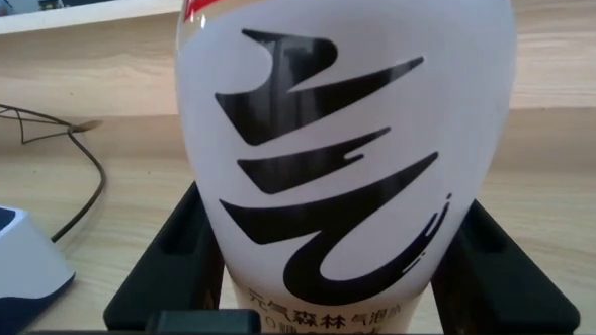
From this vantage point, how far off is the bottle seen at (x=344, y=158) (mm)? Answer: approx. 60 mm
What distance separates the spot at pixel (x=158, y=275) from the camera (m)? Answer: approx. 0.073 m
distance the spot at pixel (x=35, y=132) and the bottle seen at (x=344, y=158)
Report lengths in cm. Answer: approx. 64.9 cm
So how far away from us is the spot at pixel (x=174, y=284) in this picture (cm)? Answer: approx. 7.1 cm
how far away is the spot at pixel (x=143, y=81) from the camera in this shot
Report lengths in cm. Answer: approx. 49.4 cm
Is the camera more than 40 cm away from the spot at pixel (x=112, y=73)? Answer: yes
